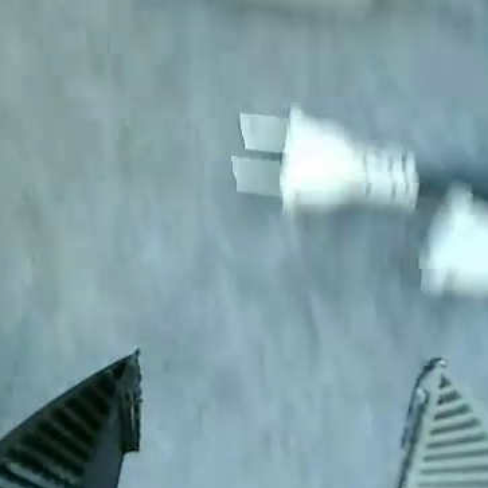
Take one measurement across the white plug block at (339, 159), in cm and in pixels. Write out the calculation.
Real span: about 3.9 cm
Edge pixels: (282, 159), (413, 159)
Span in the image = 413 - 282 = 131 px
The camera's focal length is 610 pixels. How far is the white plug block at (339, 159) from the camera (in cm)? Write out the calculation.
Distance from the camera = focal length * real span / span in the image = 610 * 3.9 / 131 = 18.2 cm
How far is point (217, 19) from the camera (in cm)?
19.0
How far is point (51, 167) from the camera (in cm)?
21.4
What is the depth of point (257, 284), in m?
0.204
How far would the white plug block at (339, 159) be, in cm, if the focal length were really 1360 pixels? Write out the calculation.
Distance from the camera = focal length * real span / span in the image = 1360 * 3.9 / 131 = 40.5 cm
